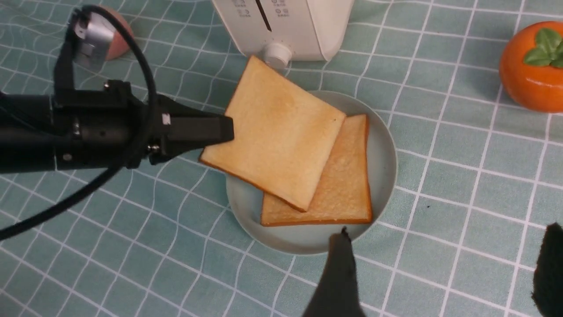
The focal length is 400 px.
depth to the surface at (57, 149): 295 millimeters
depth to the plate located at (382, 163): 421 millimeters
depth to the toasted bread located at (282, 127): 431 millimeters
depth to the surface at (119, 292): 458 millimeters
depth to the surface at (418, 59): 461 millimeters
